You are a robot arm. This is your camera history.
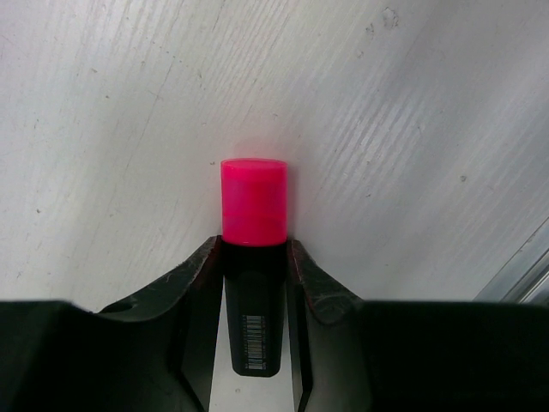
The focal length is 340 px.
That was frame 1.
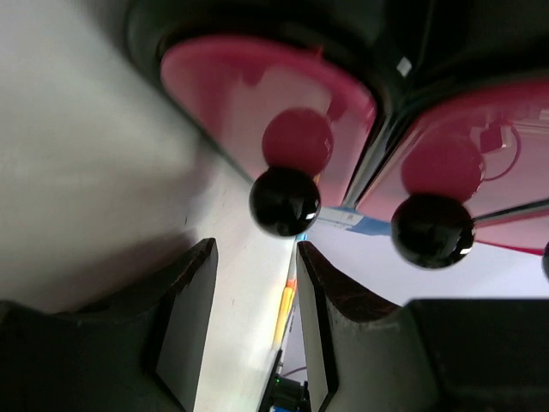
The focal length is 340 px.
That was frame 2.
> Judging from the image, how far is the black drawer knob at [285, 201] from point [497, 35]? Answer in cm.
8.1 cm
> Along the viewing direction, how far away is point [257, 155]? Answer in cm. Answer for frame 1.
13.6 cm
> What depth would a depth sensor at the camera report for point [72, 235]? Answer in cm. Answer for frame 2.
7.4 cm
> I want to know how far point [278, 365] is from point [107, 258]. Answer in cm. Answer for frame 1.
9.6 cm
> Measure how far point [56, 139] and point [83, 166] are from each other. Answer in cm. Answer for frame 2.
1.0 cm
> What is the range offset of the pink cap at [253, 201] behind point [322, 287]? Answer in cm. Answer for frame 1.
3.5 cm
